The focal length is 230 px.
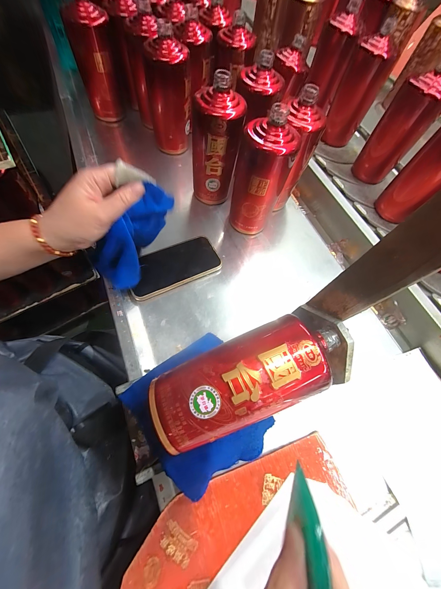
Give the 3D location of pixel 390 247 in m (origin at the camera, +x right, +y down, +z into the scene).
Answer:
(0.130, -0.036, 0.173)

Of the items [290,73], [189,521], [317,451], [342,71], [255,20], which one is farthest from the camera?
[255,20]

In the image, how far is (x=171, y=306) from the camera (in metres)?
0.37

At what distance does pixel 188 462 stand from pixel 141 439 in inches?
2.72

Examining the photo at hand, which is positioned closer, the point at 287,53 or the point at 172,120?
the point at 287,53

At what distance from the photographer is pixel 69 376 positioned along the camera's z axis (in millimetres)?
330

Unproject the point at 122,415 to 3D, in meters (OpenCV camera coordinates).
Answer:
(-0.133, 0.165, 0.307)

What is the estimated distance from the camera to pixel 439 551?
0.894 ft

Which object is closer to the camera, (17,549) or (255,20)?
(17,549)

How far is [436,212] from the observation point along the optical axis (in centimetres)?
14.0

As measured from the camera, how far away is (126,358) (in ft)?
1.04

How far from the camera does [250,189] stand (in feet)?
1.17

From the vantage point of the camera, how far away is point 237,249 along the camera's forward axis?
433 millimetres

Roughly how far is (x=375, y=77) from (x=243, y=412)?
2.073 ft

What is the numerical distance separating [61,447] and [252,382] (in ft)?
0.68

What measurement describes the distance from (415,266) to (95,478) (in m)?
0.39

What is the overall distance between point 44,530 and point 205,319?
10.34 inches

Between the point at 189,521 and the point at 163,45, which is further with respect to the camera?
the point at 163,45

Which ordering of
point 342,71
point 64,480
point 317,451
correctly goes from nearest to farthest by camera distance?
point 64,480 → point 317,451 → point 342,71

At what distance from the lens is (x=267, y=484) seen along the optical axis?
0.886ft

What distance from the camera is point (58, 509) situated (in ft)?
0.67

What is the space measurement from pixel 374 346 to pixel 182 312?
308 mm

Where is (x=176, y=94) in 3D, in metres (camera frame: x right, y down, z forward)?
(-0.086, -0.384, 0.435)
